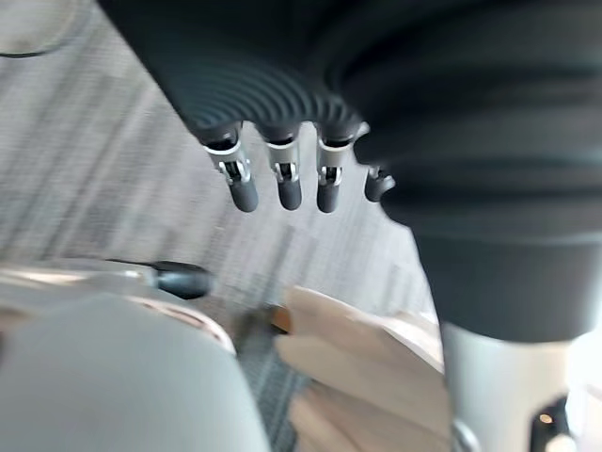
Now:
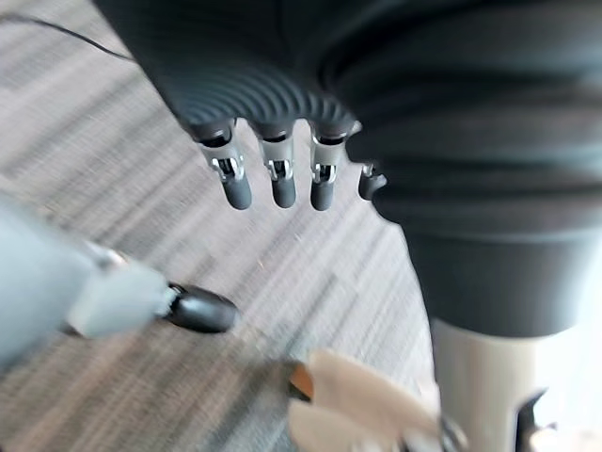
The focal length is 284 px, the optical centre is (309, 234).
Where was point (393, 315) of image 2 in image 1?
[347, 251]
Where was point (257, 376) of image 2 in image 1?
[243, 324]
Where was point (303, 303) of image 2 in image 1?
[268, 256]
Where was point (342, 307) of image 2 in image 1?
[303, 253]
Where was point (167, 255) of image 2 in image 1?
[127, 236]
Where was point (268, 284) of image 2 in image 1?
[233, 246]
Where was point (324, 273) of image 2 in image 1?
[281, 227]
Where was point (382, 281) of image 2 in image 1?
[334, 223]
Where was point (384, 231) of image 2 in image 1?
hidden
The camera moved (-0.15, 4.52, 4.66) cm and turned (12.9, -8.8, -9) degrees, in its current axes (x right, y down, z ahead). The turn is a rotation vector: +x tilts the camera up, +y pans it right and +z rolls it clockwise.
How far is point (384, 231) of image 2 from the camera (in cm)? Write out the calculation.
Same point in image 1: hidden, so can't triangulate
Depth ≈ 67.8 cm
